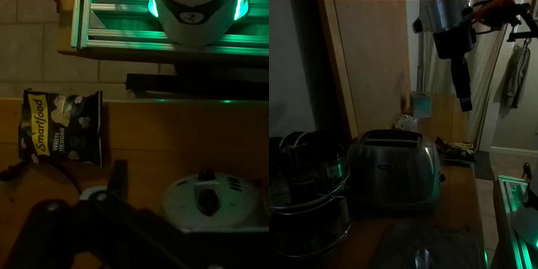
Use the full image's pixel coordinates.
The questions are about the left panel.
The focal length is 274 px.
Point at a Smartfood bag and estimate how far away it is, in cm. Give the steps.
Position in the image: (61, 129)
Endpoints: (18, 126), (100, 128)
Size in pixels = sqrt((100 - 18)^2 + (128 - 126)^2) = 82 px
Actual size: about 14.0 cm
Depth = focal length * actual size / size in pixels = 274 * 14.0 / 82 = 46.8 cm
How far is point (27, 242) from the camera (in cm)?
8.9
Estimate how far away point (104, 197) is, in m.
0.12
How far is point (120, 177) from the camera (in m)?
0.14
